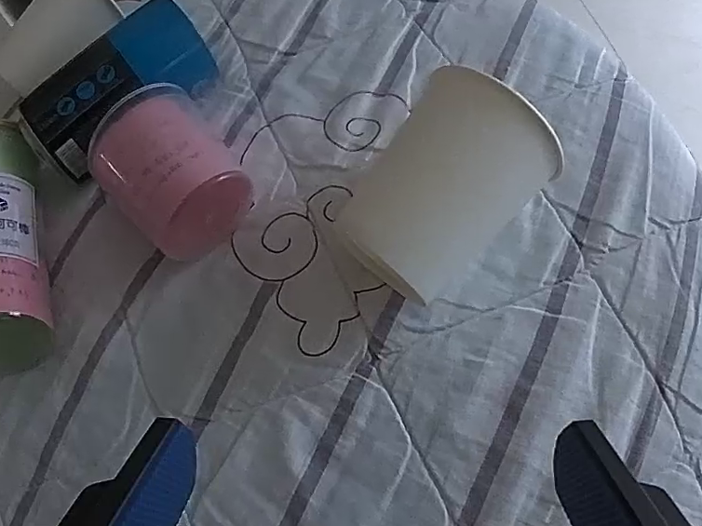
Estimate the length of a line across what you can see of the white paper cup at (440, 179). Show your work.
Actual span ≈ 5.9 cm
Edges: (391, 143), (503, 226)
Span in the image = √((503 − 391)² + (226 − 143)²) = 139 px
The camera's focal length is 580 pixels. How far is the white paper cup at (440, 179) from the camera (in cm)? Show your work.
Depth = focal length × actual span ÷ span in the image = 580 × 5.9 ÷ 139 = 24.6 cm
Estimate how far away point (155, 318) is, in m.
0.28
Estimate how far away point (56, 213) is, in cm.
31.1
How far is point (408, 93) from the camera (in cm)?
31.3
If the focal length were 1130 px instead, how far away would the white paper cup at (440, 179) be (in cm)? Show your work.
Depth = focal length × actual span ÷ span in the image = 1130 × 5.9 ÷ 139 = 48.0 cm
